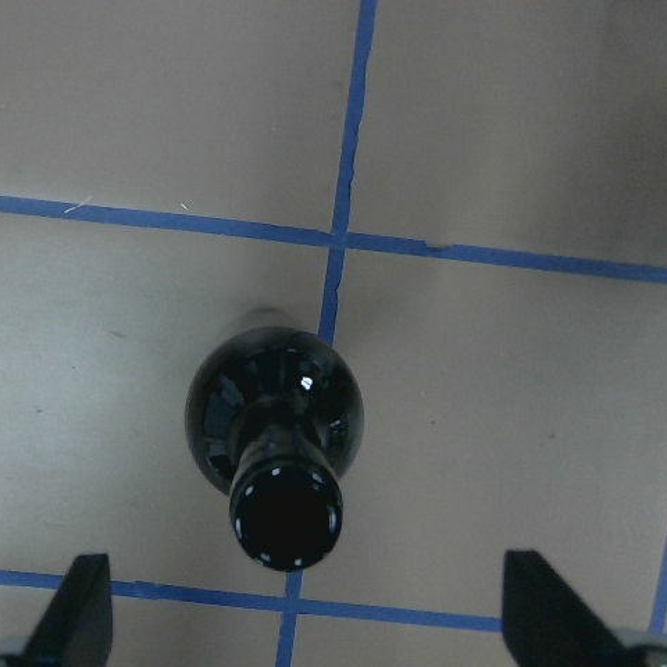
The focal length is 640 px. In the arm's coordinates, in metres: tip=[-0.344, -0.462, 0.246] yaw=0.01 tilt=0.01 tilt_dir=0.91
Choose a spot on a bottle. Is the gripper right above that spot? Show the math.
Bottle: pixel (274, 406)
Going straight down, the gripper lands at: (302, 566)
Error right in the image ≈ -0.005 m
Error up in the image ≈ 0.028 m
Image right, in the arm's axes = (cos(yaw), sin(yaw)) = (cos(0.01), sin(0.01)) = (1.000, 0.010)
Image up, in the arm's axes = (-sin(yaw), cos(yaw)) = (-0.010, 1.000)
Move = error right × image right + error up × image up = -0.005 × (1.000, 0.010) + 0.028 × (-0.010, 1.000) = (-0.005, 0.028) m
Target = tip + move = (-0.344, -0.462) + (-0.005, 0.028) = (-0.349, -0.434) m
Distance to move = √((-0.005)² + 0.028²) = 0.028 m
Lined up (within 0.02 m)? 0.028 ≥ 0.02, so no
